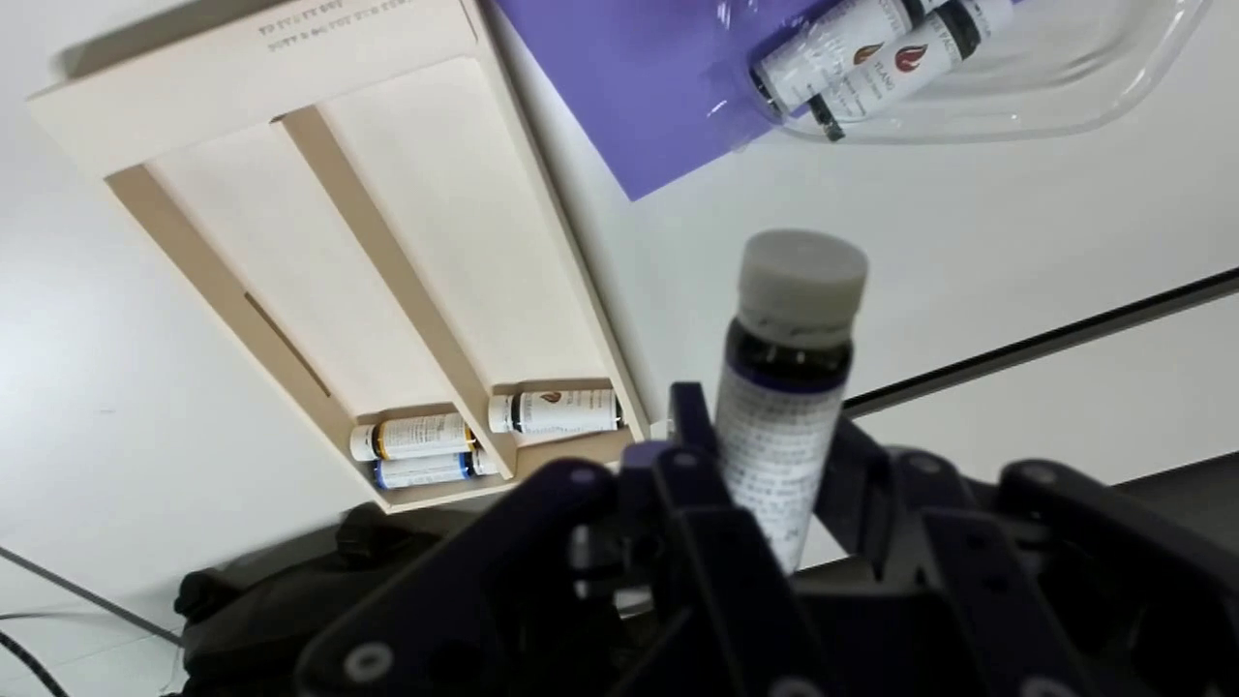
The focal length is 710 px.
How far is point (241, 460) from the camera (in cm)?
45.6
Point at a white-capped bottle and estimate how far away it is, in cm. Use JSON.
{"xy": [790, 407], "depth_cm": 13.1}
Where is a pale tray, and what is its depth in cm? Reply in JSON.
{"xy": [231, 91], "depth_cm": 27.1}
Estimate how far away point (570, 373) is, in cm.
41.7
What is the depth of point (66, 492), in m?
0.472
